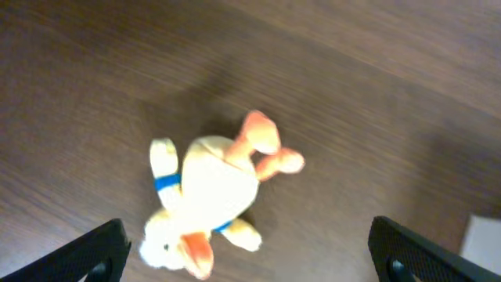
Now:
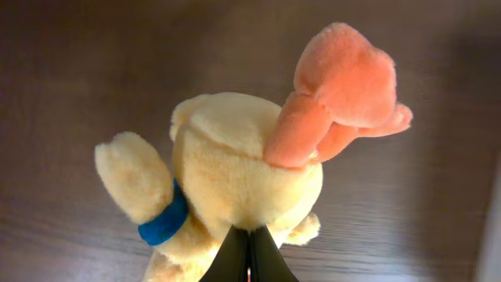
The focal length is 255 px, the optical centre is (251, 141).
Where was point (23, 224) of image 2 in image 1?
[24, 195]
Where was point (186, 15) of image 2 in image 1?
[231, 64]
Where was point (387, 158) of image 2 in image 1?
[361, 218]
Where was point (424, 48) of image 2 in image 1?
[403, 139]
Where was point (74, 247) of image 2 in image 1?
[64, 229]
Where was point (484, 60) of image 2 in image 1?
[444, 160]
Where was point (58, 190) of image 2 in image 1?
[71, 172]
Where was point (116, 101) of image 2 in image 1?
[153, 111]
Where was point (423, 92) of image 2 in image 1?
[398, 172]
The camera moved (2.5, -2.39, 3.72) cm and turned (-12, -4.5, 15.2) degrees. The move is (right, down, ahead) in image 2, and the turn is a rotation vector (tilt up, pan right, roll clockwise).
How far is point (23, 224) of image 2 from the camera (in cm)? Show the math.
In image 1: (24, 195)
Lens distortion: small
Corrected for the turn = (24, 195) rotated by (12, 4.5, -15.2) degrees = (79, 189)
Parallax in x = 79 − 23 = 56 px
Pixels from centre = 79 − 251 = -172 px
Depth = (focal length × move right − pixels from centre × move ahead) / parallax = (255 × 2.5 − (-172) × 3.72) / 56 = (637.5 − (-639.84)) / 56 = 1277.34 / 56 = 22.8 cm
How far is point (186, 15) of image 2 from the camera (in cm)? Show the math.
In image 1: (231, 64)
Lens distortion: small
Corrected for the turn = (231, 64) rotated by (12, 4.5, -15.2) degrees = (222, 8)
Parallax in x = 222 − 186 = 36 px
Pixels from centre = 222 − 251 = -29 px
Depth = (focal length × move right − pixels from centre × move ahead) / parallax = (255 × 2.5 − (-29) × 3.72) / 36 = (637.5 − (-107.88)) / 36 = 745.38 / 36 = 20.7 cm
